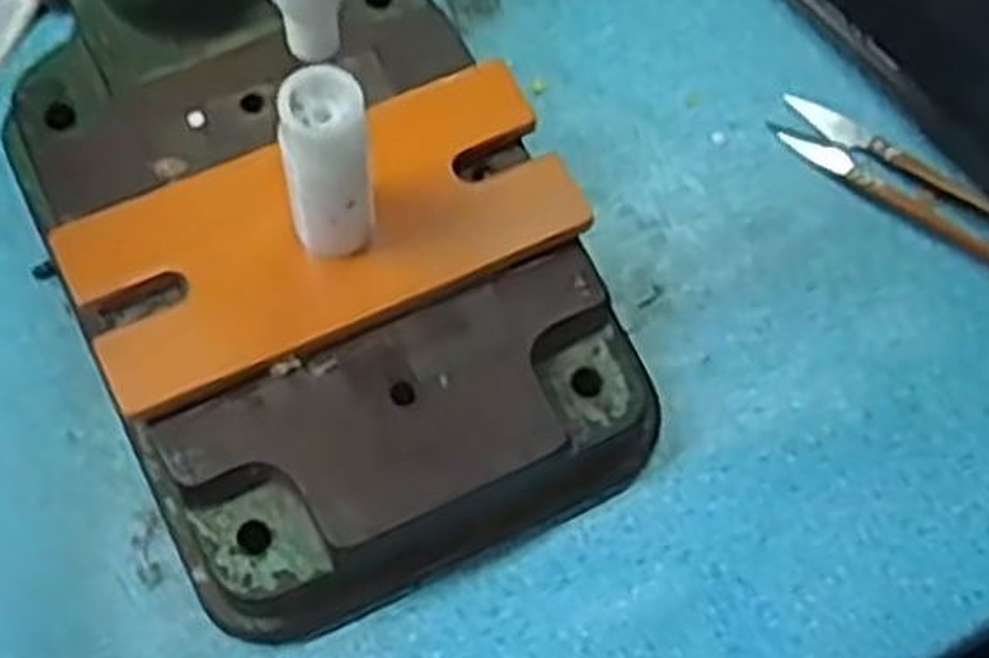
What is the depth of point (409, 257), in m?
0.374
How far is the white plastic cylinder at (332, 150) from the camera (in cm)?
34.6
